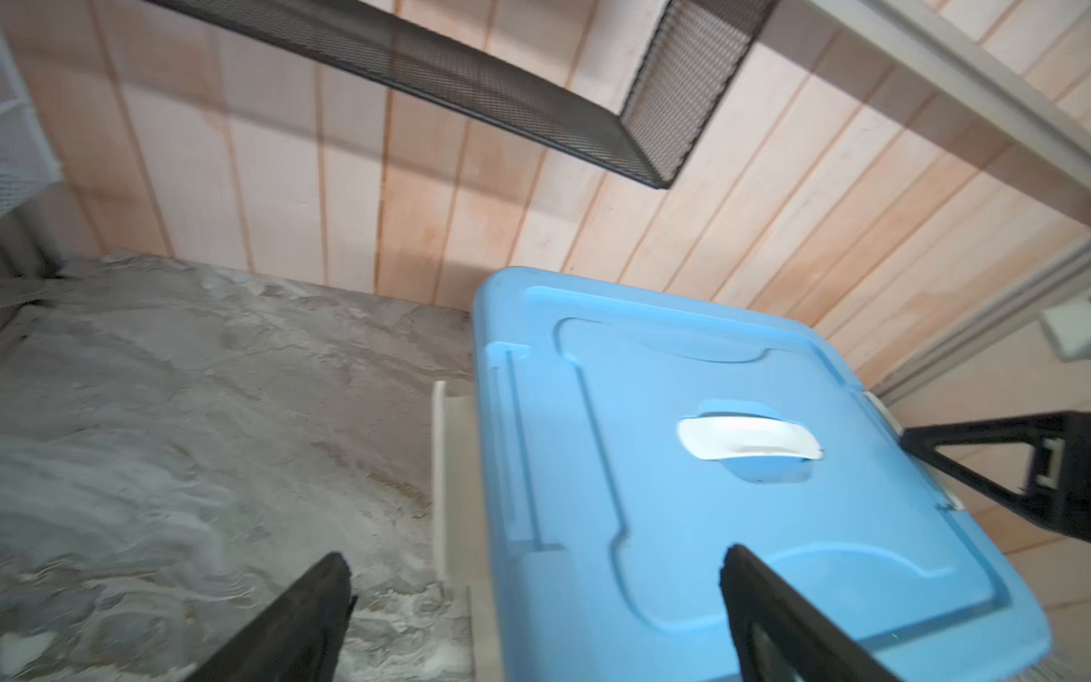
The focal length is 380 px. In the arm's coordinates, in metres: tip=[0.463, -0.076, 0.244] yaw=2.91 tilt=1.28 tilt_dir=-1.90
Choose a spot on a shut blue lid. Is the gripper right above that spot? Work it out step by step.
Shut blue lid: at (679, 502)
Where the gripper would land: (483, 624)
Error right in the image ~ 0.092 m
Error up in the image ~ 0.051 m
Image right, in the arm's axes = (cos(yaw), sin(yaw)) = (cos(2.91), sin(2.91)) = (-0.973, 0.230)
Image up, in the arm's axes = (-sin(yaw), cos(yaw)) = (-0.230, -0.973)
Move = error right * image right + error up * image up = 0.092 * (-0.973, 0.230) + 0.051 * (-0.230, -0.973) = (-0.101, -0.028) m
New position = tip + move = (0.463, -0.076) + (-0.101, -0.028) = (0.362, -0.104) m
Length of the move = sqrt((-0.101)**2 + (-0.028)**2) = 0.105 m
Lined up (within 0.02 m)? 0.105 >= 0.02, so no
